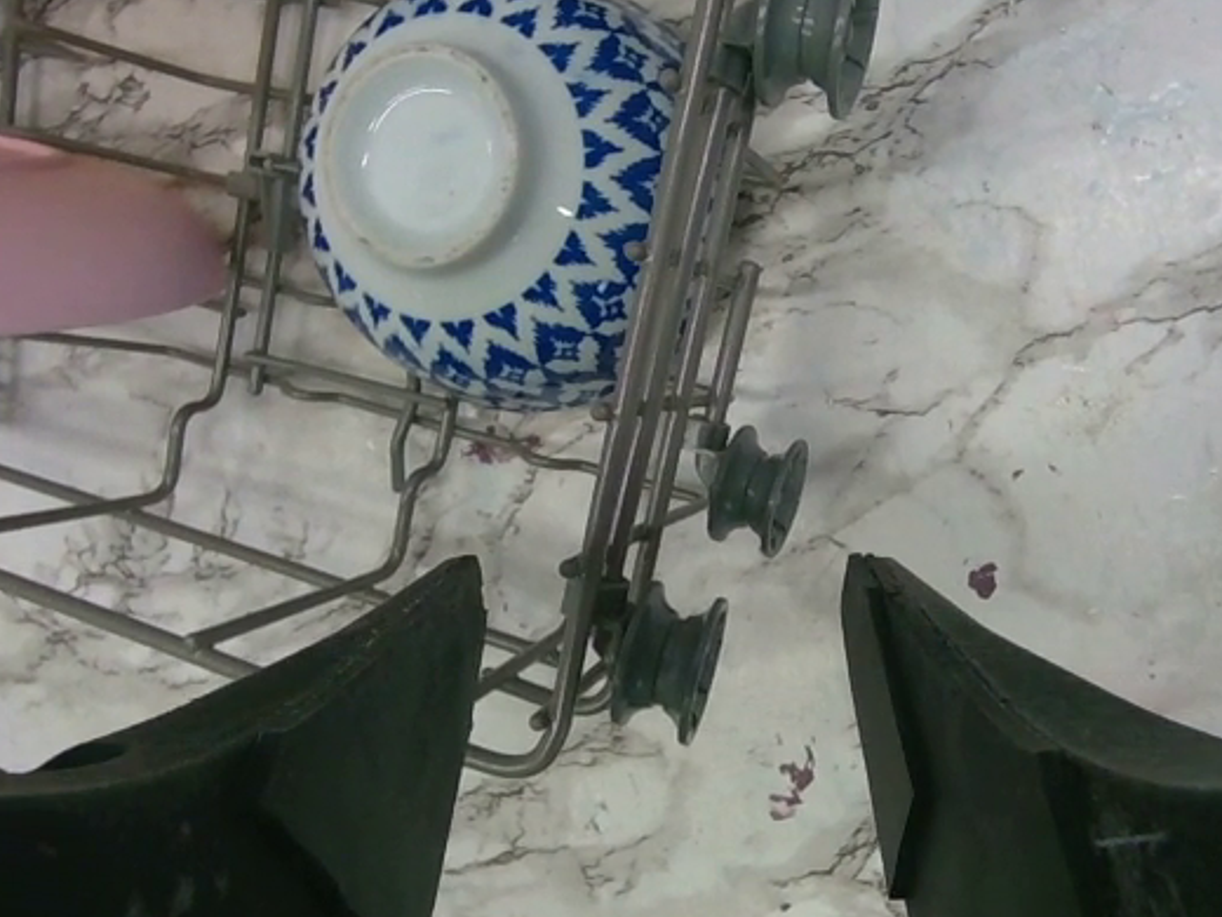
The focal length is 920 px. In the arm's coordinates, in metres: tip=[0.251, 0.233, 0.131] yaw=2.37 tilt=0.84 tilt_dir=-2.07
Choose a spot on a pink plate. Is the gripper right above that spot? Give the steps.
Pink plate: at (64, 241)
Going straight down, the gripper lands at: (770, 526)
Offset right in the picture ≈ -0.148 m
Offset up in the picture ≈ 0.068 m
Picture right, in the arm's axes = (cos(yaw), sin(yaw)) = (cos(2.37), sin(2.37)) = (-0.717, 0.697)
Picture up, in the arm's axes = (-sin(yaw), cos(yaw)) = (-0.697, -0.717)
Move = offset right × picture right + offset up × picture up = -0.148 × (-0.717, 0.697) + 0.068 × (-0.697, -0.717) = (0.059, -0.152) m
Goal = tip + move = (0.251, 0.233) + (0.059, -0.152) = (0.310, 0.081) m
Length of the move = √(0.059² + (-0.152)²) = 0.163 m
Lined up (within 0.02 m)? 0.163 ≥ 0.02, so no
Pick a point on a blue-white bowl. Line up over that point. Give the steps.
Blue-white bowl: at (487, 135)
Going straight down, the gripper lands at: (770, 526)
Offset right in the picture ≈ -0.054 m
Offset up in the picture ≈ 0.087 m
Picture right, in the arm's axes = (cos(yaw), sin(yaw)) = (cos(2.37), sin(2.37)) = (-0.717, 0.697)
Picture up, in the arm's axes = (-sin(yaw), cos(yaw)) = (-0.697, -0.717)
Move = offset right × picture right + offset up × picture up = -0.054 × (-0.717, 0.697) + 0.087 × (-0.697, -0.717) = (-0.022, -0.100) m
Goal = tip + move = (0.251, 0.233) + (-0.022, -0.100) = (0.229, 0.133) m
Length of the move = √((-0.022)² + (-0.100)²) = 0.102 m
Lined up to begin with (within 0.02 m)? 0.102 ≥ 0.02, so no
